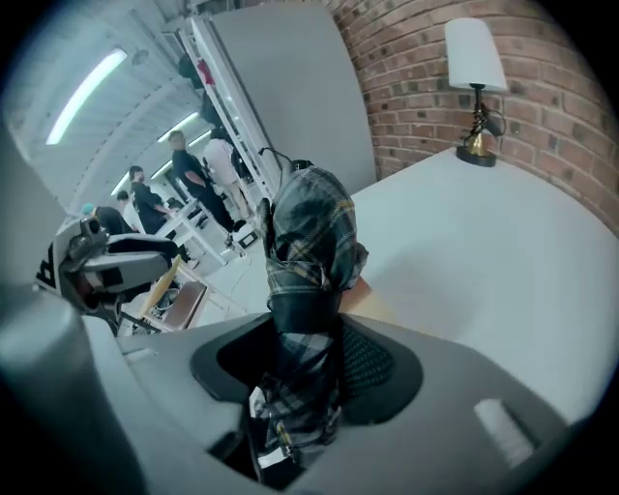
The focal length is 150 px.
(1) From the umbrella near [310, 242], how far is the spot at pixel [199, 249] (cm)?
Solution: Approximately 279.2 cm
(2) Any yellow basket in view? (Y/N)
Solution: N
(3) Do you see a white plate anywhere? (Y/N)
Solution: N
